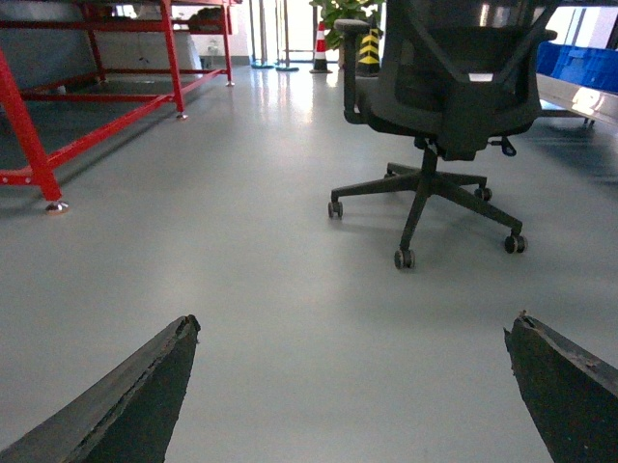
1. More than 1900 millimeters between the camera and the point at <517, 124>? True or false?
False.
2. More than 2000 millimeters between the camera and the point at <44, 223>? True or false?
False.
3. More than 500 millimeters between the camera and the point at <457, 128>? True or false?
True.
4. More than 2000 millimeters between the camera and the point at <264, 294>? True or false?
False.
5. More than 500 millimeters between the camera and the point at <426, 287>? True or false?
True.
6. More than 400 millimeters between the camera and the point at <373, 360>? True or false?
True.
